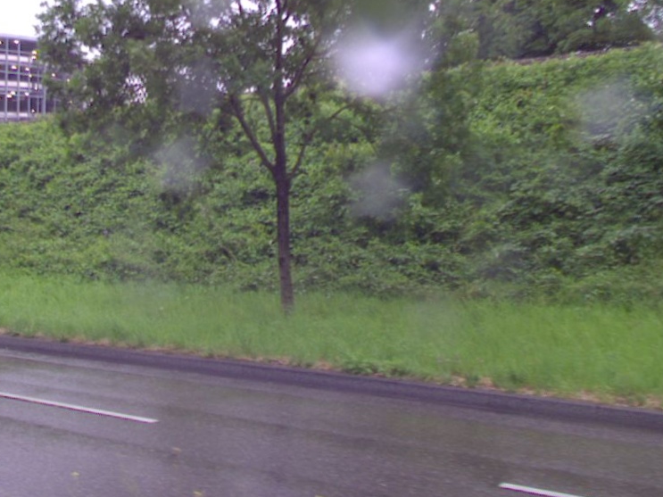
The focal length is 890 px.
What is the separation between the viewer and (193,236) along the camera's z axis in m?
22.6

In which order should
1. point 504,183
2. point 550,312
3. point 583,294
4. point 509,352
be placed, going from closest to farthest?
point 509,352 → point 550,312 → point 583,294 → point 504,183

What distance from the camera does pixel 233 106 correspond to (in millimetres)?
16772

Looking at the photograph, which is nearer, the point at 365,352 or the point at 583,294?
the point at 365,352

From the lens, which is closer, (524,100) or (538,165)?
(538,165)

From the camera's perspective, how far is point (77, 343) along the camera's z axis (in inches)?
500

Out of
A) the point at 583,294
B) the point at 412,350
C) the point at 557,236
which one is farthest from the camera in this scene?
the point at 557,236

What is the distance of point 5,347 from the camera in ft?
42.7

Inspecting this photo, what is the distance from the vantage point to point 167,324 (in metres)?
13.0

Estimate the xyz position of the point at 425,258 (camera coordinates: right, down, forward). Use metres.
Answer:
(1.76, 0.17, 18.45)

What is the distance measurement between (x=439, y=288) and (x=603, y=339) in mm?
5323

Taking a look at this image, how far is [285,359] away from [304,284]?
24.5ft

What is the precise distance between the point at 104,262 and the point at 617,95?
13118 millimetres

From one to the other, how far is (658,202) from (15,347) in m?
12.5

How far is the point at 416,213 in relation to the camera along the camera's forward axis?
14450 mm

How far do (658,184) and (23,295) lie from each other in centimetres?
1278

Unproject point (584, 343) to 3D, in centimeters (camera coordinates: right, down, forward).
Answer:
(304, 114, 1206)

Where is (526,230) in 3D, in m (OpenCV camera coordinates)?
(3.85, -0.38, 19.38)

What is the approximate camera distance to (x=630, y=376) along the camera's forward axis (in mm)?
9513

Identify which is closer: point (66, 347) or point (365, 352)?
point (365, 352)

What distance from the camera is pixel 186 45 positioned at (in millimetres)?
13819

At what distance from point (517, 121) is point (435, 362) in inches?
544

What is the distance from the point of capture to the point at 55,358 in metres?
12.5
